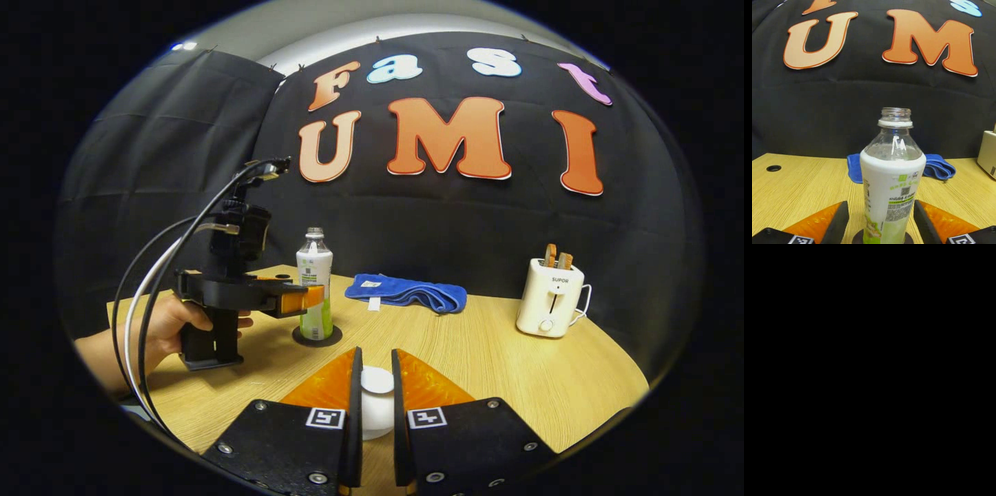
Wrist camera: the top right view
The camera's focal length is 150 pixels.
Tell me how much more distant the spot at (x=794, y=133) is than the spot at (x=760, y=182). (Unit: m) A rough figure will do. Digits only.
0.20
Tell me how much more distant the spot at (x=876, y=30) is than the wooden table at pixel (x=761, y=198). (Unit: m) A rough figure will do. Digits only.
0.19
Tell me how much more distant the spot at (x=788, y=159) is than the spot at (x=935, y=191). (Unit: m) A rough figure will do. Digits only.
0.17
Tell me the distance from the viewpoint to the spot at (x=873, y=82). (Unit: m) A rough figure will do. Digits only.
0.41
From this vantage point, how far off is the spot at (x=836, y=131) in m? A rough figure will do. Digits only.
0.45
